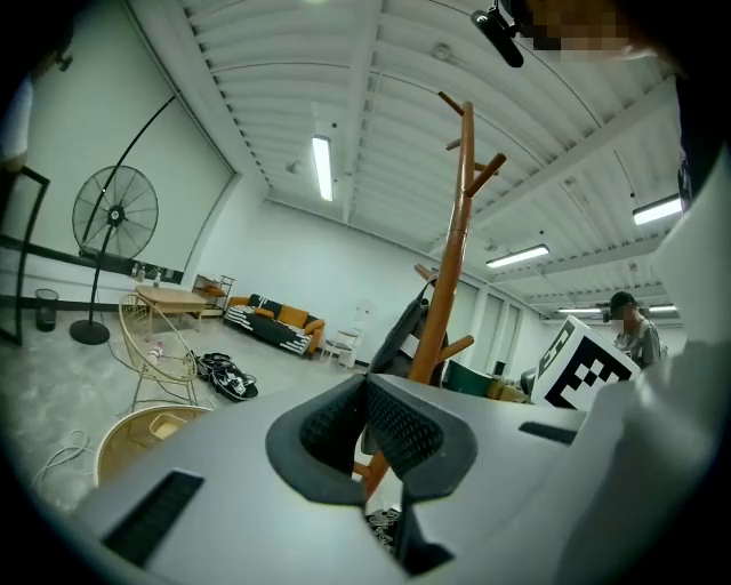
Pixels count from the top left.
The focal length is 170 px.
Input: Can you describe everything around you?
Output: I'm in a large white room with a ribbed ceiling and long bright lights, and a wooden coat stand with dark clothing on it is right in front of my gripper. To the left are a black standing fan, a wire-style chair and a small wooden table, with an orange sofa with a black-and-white cover against the back wall. On the right, a person in a dark cap stands behind a white box with black square patterns on it.
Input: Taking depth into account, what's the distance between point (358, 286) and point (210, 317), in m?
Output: 3.42
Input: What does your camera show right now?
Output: A wide view of a big indoor room with a wooden coat stand just beyond my dark gripper jaws, and furniture and a fan further back.
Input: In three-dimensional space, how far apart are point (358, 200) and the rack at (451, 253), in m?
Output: 3.73
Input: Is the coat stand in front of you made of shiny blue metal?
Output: No, it's brown and looks wooden.
